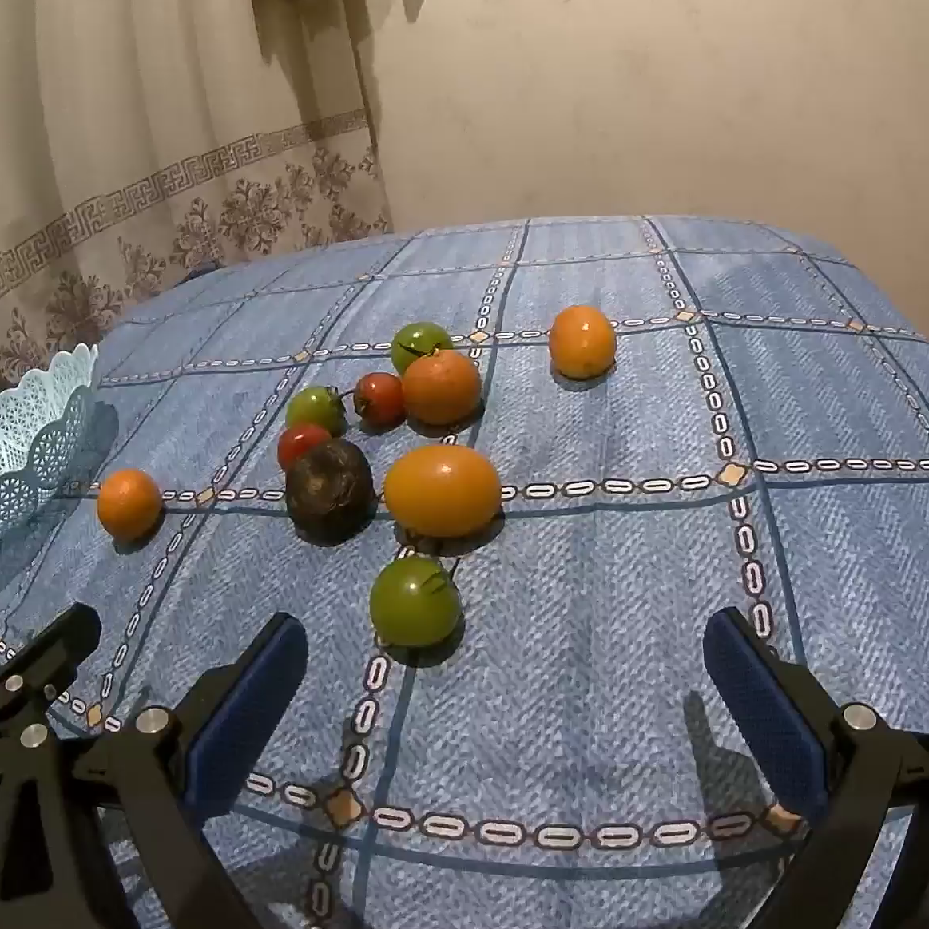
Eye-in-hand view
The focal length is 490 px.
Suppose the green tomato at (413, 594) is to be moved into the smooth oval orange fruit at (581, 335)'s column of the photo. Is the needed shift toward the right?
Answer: Yes.
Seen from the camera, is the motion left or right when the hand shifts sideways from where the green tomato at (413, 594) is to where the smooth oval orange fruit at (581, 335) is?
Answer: Right.
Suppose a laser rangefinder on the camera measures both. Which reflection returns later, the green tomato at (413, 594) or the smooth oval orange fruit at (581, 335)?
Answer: The smooth oval orange fruit.
